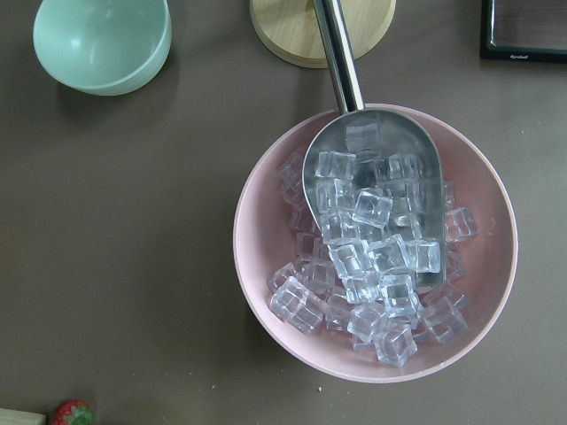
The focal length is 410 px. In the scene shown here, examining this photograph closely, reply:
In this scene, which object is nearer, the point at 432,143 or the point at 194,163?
the point at 432,143

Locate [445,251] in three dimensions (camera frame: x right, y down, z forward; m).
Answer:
(0.115, 0.028, 0.292)

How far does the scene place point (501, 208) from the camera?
0.953ft

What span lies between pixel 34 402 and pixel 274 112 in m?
0.366

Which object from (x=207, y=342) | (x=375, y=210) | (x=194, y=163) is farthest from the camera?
(x=194, y=163)

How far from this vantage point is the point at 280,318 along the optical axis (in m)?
0.316

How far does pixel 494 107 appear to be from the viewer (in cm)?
39.5

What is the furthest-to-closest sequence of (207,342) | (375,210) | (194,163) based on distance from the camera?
(194,163)
(207,342)
(375,210)

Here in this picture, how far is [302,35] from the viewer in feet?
1.362

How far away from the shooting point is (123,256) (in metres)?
0.407

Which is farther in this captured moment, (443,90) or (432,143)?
(443,90)

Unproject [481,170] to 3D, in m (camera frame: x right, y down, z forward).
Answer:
(0.143, -0.030, 0.297)

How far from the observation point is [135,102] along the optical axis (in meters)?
0.434

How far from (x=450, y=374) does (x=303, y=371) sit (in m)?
0.130

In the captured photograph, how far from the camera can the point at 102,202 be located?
0.419 m

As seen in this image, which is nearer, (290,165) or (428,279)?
(428,279)

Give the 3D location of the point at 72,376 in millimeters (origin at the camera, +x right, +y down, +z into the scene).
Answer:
(-204, 159, 392)

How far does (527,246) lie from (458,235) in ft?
0.315

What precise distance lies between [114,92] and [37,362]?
10.76 inches

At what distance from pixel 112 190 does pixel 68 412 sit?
0.682 ft

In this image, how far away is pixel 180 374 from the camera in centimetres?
38.3

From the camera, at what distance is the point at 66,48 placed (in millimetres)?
419

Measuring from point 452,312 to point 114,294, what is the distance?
0.307 metres
